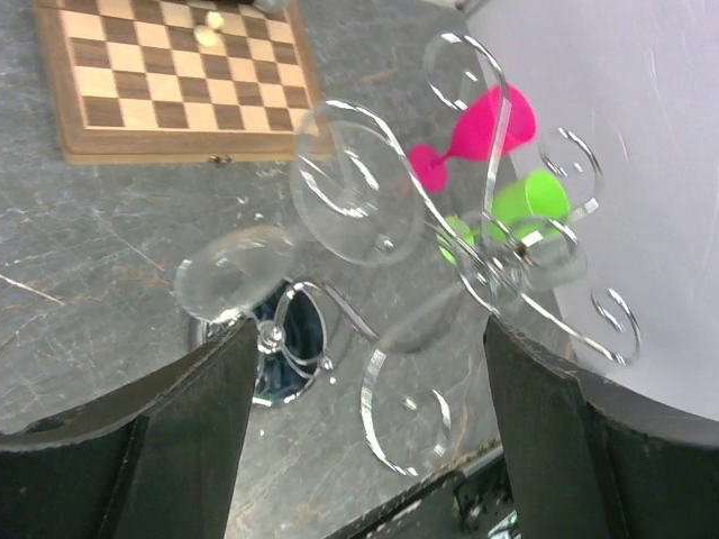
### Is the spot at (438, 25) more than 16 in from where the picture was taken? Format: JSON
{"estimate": true}

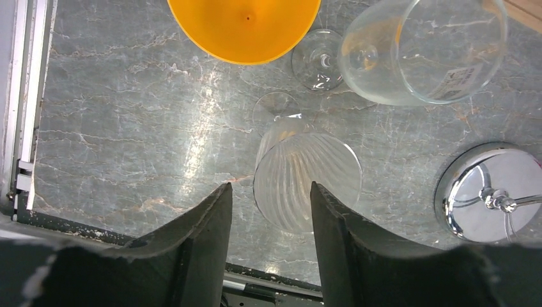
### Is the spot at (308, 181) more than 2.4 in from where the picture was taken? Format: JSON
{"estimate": true}

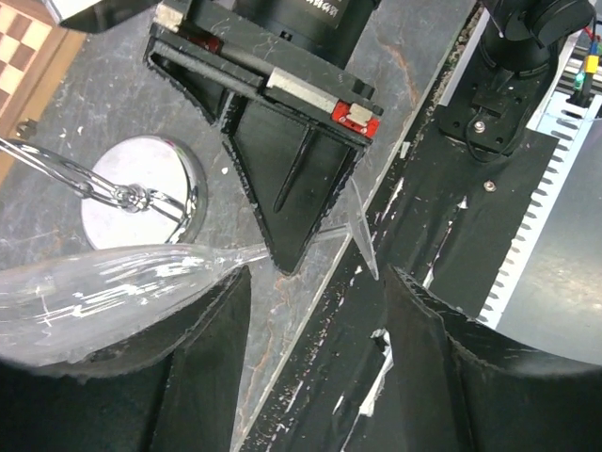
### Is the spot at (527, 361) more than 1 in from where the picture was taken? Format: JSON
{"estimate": true}

